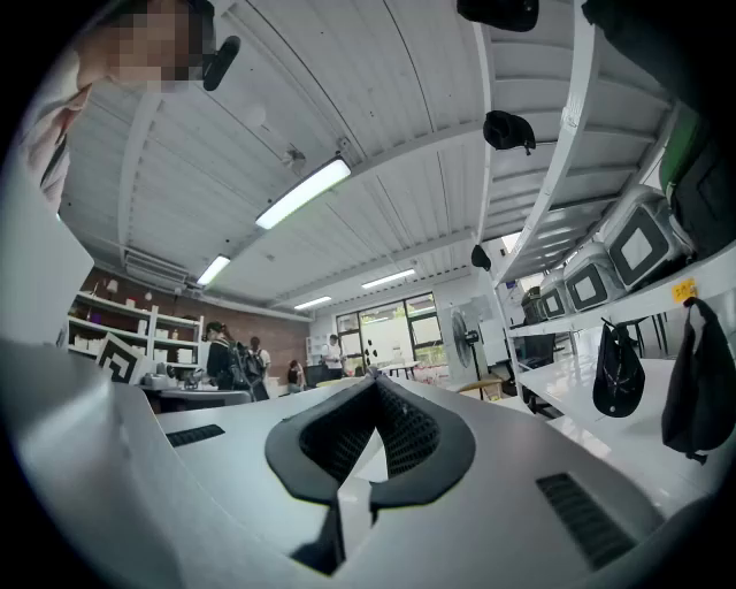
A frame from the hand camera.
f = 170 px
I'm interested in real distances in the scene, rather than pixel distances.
The distance of the spot at (460, 281) from the spot at (503, 372) is about 8.6 ft.
The distance of the spot at (346, 322) from the spot at (372, 357) is about 4.4 ft.
The distance of the spot at (313, 203) from the spot at (236, 254) is about 5.8 ft.
